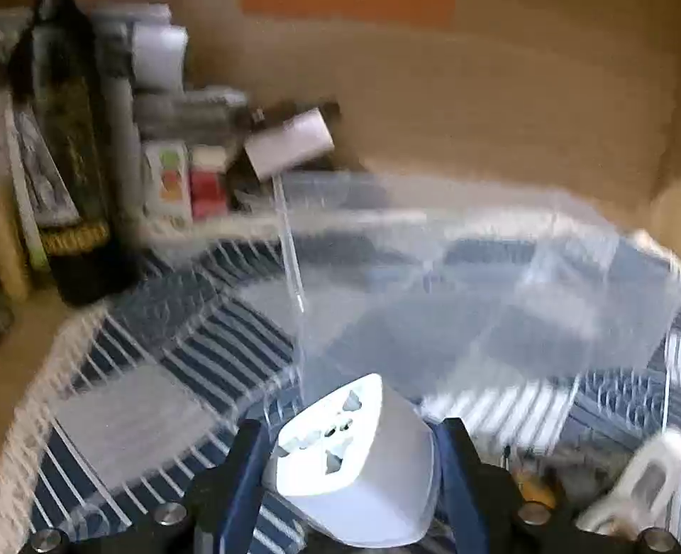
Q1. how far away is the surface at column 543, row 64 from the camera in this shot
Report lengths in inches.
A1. ~15.5 inches

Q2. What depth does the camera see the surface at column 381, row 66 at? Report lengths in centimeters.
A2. ~39.5 centimeters

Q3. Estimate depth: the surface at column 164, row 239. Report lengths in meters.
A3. ~0.331 meters

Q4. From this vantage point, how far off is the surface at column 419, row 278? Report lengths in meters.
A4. ~0.344 meters

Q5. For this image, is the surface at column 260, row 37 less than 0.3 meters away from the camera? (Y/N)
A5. N

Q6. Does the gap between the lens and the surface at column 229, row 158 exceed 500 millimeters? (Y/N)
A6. N

